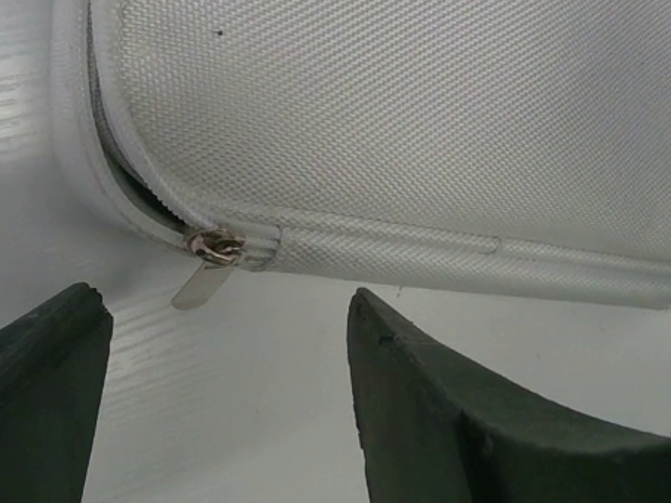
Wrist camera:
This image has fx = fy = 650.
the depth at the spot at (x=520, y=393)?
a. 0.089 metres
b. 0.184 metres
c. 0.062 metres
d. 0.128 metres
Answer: a. 0.089 metres
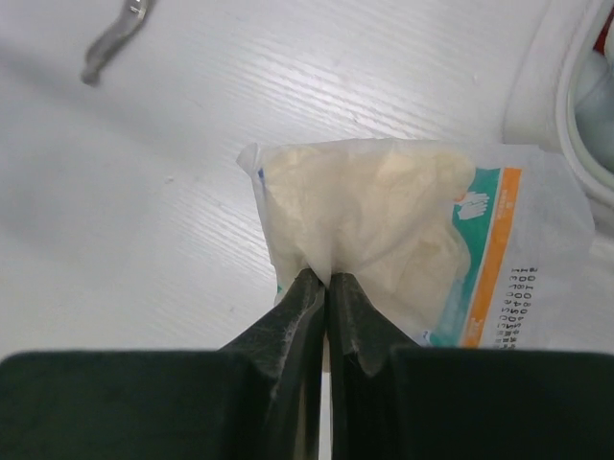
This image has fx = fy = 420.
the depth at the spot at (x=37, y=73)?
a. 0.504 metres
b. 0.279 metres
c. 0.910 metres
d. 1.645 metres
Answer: b. 0.279 metres
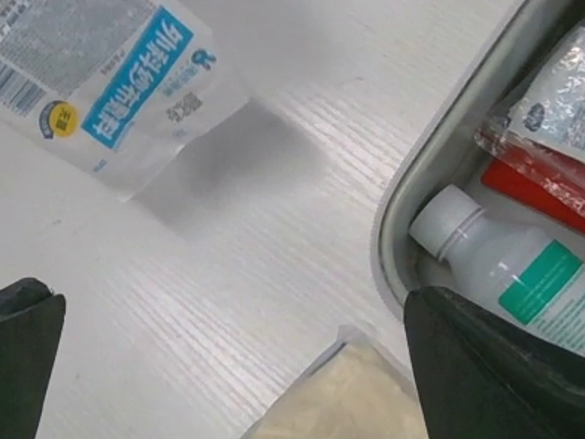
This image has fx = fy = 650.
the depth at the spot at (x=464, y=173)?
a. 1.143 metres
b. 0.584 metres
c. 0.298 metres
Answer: c. 0.298 metres
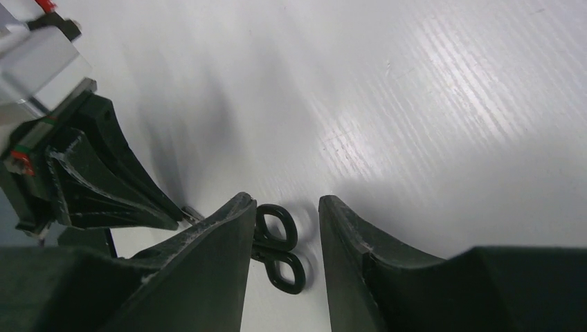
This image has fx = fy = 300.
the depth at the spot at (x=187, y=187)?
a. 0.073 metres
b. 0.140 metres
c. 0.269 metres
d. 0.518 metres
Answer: c. 0.269 metres
